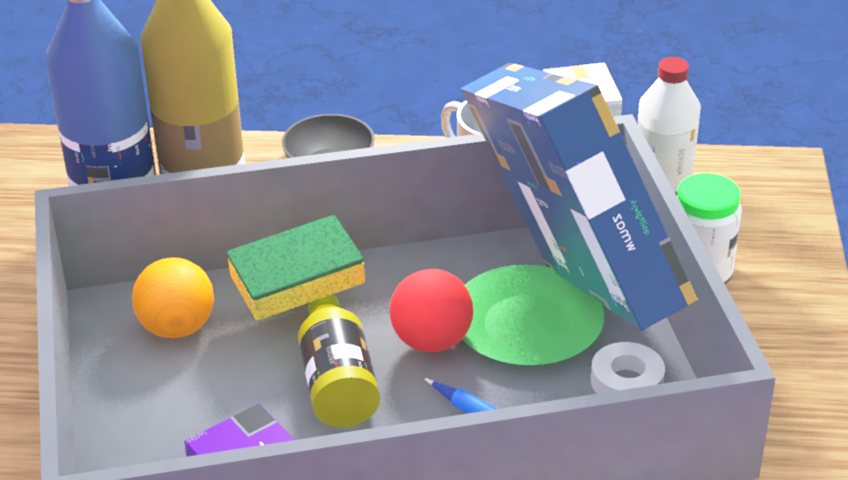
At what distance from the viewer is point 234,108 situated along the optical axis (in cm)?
161.0

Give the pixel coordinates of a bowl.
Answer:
[326,135]

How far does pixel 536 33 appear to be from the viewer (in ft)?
10.585

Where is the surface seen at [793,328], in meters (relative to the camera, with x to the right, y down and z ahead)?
(0.359, 0.086, 1.574)

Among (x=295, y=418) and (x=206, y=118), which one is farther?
(x=206, y=118)

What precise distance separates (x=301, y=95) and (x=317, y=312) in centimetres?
159.8

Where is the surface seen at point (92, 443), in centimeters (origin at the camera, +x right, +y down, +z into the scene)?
(-29.8, 18.3, 146.0)

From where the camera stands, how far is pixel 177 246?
5.327 feet

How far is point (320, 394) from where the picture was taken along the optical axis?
1.440 metres

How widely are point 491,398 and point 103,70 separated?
1.554ft

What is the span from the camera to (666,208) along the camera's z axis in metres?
1.537

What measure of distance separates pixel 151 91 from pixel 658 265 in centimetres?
54.2

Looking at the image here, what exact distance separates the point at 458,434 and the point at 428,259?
0.375 m

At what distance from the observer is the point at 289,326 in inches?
62.25

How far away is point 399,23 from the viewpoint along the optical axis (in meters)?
3.264

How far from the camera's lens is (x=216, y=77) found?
156.6 centimetres

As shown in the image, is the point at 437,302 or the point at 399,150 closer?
the point at 437,302

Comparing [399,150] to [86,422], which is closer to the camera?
[86,422]
